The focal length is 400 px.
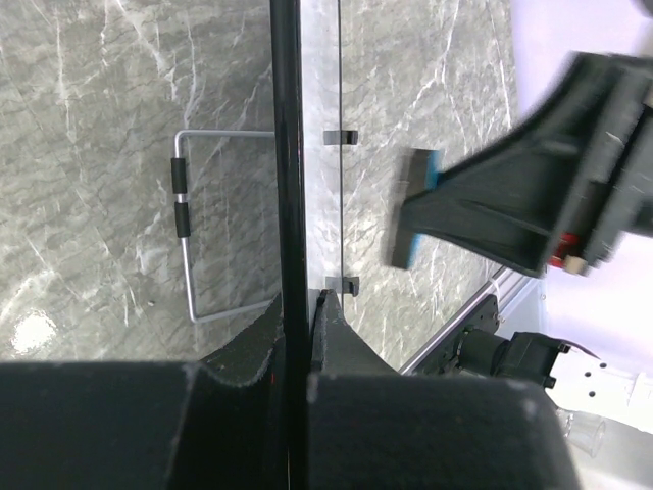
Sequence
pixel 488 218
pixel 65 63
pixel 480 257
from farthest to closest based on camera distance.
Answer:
1. pixel 480 257
2. pixel 65 63
3. pixel 488 218

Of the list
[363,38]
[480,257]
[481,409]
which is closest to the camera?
[481,409]

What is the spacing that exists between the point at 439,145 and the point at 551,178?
1.068 feet

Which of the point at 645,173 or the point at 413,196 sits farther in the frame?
the point at 413,196

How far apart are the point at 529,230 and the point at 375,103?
26.4 centimetres

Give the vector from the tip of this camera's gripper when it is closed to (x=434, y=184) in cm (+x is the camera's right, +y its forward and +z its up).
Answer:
(6.5, 6.8, 5.2)

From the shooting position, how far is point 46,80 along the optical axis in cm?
24.1

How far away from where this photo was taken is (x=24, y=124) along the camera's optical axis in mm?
238

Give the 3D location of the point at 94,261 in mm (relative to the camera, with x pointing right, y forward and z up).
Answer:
(-160, 274, -10)

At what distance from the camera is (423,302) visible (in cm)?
53.2

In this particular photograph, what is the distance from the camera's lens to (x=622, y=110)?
0.162 m

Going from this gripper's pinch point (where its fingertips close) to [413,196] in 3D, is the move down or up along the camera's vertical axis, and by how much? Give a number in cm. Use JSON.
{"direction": "up", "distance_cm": 4.6}

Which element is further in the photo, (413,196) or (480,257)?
(480,257)

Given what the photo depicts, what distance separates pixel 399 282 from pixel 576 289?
46.3 centimetres

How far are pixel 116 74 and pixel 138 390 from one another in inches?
11.53

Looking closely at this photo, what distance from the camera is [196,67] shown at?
296 mm

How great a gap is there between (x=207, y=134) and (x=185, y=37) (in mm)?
69

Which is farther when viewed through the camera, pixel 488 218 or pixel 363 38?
pixel 363 38

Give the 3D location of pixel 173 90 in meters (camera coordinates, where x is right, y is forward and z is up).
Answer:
(-0.110, 0.289, 0.115)

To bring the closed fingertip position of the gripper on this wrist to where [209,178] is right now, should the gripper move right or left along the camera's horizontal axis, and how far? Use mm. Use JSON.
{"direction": "left", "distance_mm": 86}

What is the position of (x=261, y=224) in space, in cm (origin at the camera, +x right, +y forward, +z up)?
(-5.6, 35.4, 2.1)

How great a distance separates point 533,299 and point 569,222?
2.075 ft

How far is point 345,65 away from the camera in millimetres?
385

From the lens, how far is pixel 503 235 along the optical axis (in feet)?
0.686

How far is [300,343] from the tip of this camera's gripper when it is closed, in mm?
55

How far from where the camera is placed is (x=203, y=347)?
338 millimetres

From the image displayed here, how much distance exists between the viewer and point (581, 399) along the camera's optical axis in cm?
44.3
